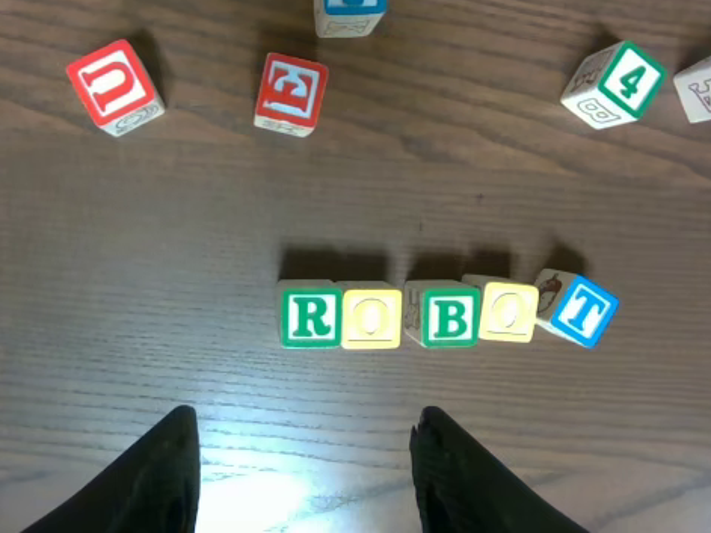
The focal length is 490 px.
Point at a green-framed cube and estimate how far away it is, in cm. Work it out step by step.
Position in the image: (310, 298)
Edges: (309, 281), (309, 348)
Size in the image = 348 - 281 = 67 px
True size ≈ 3.3 cm
Distance = focal length × true size / size in the image = 490 × 3.3 / 67 = 24.1 cm
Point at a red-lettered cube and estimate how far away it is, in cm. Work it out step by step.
Position in the image: (109, 74)
Edges: (85, 105), (146, 73)
Size in the image = √((146 - 85)² + (105 - 73)²) = 69 px
True size ≈ 3.1 cm
Distance = focal length × true size / size in the image = 490 × 3.1 / 69 = 22.0 cm
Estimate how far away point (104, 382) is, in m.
0.261
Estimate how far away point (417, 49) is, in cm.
26.3
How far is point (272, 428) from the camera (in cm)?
27.5
